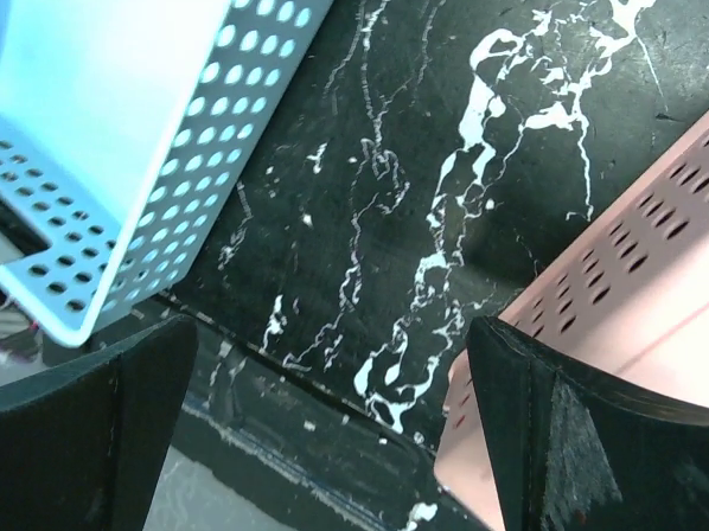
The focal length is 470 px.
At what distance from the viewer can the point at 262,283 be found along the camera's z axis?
0.932 ft

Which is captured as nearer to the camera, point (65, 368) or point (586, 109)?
point (65, 368)

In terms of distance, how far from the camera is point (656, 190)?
174 mm

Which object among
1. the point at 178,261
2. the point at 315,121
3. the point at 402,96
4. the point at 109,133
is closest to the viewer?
the point at 402,96

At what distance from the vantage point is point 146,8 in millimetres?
261

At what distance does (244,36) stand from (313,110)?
2.73 inches

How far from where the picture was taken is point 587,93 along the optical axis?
0.191 metres

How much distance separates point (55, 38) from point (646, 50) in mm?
327

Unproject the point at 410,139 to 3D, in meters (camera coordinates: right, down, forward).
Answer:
(0.027, -0.061, 0.225)

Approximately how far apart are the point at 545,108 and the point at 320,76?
108 millimetres

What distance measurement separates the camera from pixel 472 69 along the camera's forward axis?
0.206 metres

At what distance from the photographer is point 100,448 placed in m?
0.090

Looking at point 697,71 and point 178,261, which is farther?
point 178,261

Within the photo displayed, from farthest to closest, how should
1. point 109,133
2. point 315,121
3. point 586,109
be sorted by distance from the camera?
point 109,133 → point 315,121 → point 586,109

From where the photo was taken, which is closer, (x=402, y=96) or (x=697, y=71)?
(x=697, y=71)

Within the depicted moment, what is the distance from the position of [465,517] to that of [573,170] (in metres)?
0.209

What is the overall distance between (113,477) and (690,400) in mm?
147

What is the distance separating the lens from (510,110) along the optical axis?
0.670ft

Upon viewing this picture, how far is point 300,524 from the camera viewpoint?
0.331 meters

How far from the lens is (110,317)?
23.9 cm

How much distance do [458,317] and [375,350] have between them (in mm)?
53

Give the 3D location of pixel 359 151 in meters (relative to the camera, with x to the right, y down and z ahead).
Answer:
(0.003, -0.058, 0.236)

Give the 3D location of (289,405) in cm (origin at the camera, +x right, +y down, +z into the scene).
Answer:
(-4.3, 9.3, 30.7)
